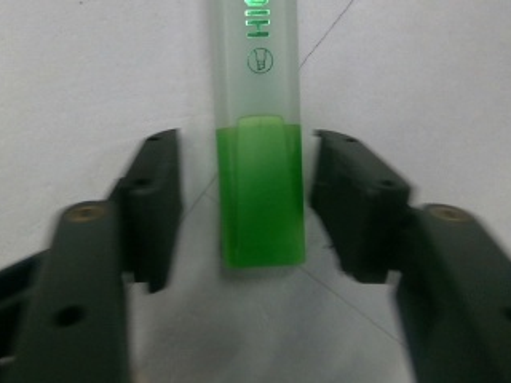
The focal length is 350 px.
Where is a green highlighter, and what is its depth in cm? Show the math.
Pixel: (256, 45)
Opposite edges: (218, 134), (299, 131)
Size in the image = √((299 - 218)² + (134 - 131)²) = 81 px
Physical size ≈ 2.2 cm
Distance = focal length · physical size / size in the image = 350 · 2.2 / 81 = 9.5 cm
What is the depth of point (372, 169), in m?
0.076
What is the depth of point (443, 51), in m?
0.105
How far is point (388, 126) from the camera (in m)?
0.106
